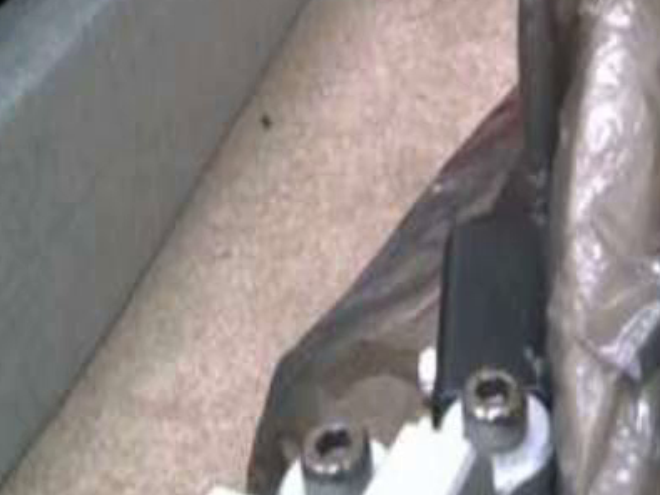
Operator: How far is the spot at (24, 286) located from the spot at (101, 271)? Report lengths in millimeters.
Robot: Roughly 67 mm
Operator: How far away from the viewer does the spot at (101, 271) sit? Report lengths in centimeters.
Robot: Roughly 61.7 cm
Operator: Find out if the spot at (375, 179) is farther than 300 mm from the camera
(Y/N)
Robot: Y
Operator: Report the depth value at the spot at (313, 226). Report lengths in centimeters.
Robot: Roughly 64.8 cm
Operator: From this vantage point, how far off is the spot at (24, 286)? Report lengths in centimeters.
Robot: Roughly 55.7 cm
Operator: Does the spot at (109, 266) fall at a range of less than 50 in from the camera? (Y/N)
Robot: Y
